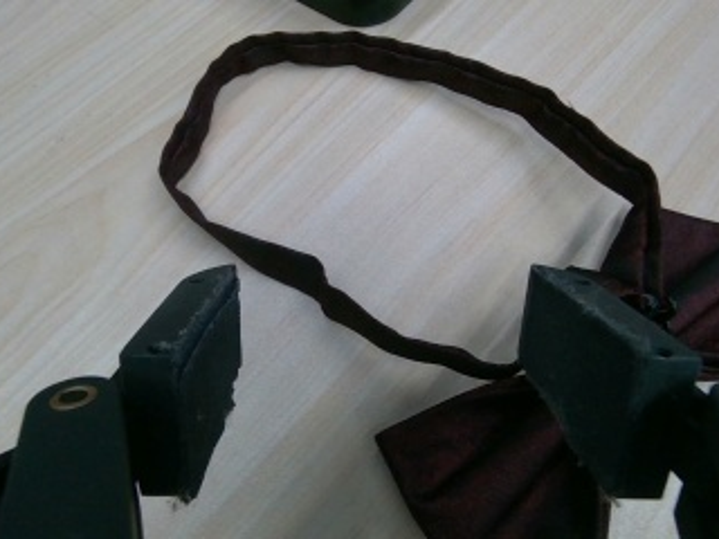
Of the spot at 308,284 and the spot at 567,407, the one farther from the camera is the spot at 308,284.
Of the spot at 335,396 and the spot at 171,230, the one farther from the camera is the spot at 171,230.
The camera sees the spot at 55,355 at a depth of 15 centimeters.
